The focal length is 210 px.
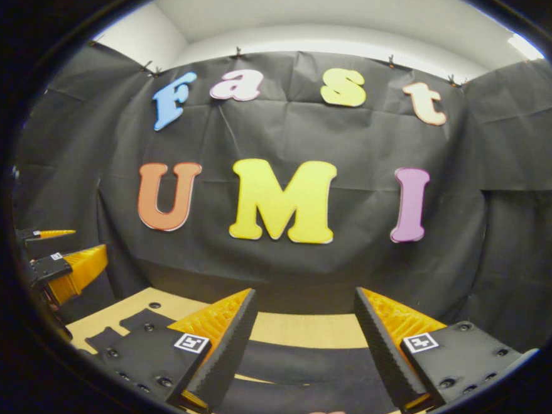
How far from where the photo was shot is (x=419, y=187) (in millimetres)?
603

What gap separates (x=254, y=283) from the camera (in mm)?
666

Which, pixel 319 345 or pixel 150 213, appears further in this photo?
pixel 150 213

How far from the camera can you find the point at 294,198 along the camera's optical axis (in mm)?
656

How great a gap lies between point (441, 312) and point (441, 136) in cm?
91.9

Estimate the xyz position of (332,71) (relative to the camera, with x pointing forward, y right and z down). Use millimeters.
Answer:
(682, 224, -696)

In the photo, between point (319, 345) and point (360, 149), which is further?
point (360, 149)

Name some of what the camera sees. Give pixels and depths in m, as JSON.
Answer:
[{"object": "pale wooden worktop", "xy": [304, 330], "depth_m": 0.578}, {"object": "jeans", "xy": [304, 361], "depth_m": 0.390}]

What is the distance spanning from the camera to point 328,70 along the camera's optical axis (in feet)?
2.244

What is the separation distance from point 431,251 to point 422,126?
1.997ft

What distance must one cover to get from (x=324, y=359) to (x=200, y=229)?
24.93 inches

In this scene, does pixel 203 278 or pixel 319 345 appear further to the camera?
pixel 203 278

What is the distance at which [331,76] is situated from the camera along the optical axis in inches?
26.85

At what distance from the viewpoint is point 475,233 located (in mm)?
527

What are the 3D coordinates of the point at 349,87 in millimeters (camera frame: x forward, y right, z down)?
(675, 292, -593)

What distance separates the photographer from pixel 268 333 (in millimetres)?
559

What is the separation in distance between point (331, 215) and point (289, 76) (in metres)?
0.685

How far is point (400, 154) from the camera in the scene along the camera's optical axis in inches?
24.92
